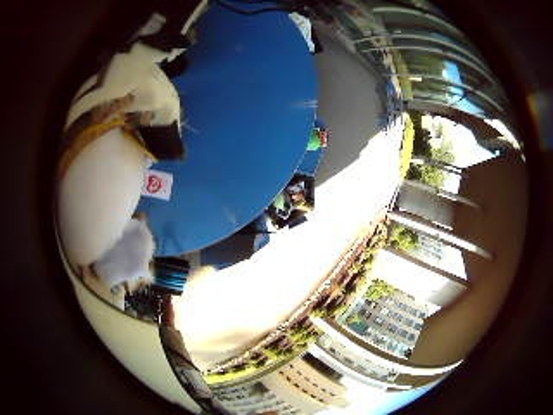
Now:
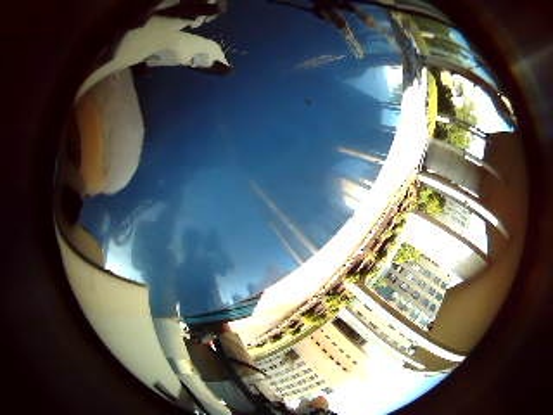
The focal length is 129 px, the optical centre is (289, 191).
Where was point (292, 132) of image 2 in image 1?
[201, 165]
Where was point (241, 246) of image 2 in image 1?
[176, 208]
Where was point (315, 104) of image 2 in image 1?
[213, 155]
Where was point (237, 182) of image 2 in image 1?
[180, 180]
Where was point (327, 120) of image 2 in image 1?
[219, 161]
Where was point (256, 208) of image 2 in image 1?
[185, 192]
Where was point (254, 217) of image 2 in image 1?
[184, 196]
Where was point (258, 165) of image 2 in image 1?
[187, 175]
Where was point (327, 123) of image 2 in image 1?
[219, 162]
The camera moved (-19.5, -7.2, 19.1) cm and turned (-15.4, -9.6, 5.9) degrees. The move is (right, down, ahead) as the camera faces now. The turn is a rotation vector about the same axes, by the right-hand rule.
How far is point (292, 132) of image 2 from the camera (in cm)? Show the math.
Same point in image 1: (201, 165)
Lens distortion: too large to triangulate
Estimated depth ≈ 11.9 cm
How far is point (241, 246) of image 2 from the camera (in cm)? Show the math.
Same point in image 1: (176, 208)
Lens distortion: too large to triangulate
Estimated depth ≈ 14.2 cm
